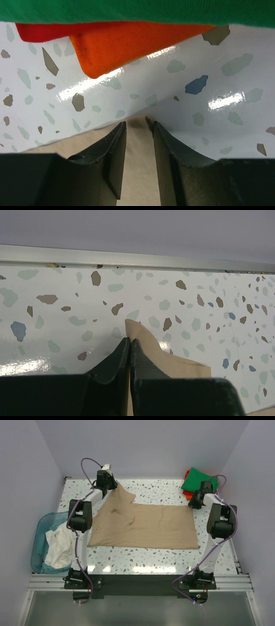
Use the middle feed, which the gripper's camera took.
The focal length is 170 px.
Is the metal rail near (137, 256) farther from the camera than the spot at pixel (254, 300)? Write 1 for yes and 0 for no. 0
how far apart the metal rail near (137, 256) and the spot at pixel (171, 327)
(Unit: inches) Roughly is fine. 5 in
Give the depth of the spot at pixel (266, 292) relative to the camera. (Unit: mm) 329 mm
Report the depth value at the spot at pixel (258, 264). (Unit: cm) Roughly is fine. 35 cm
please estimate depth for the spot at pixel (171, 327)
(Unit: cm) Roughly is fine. 24 cm
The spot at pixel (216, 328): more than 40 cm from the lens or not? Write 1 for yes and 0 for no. 0
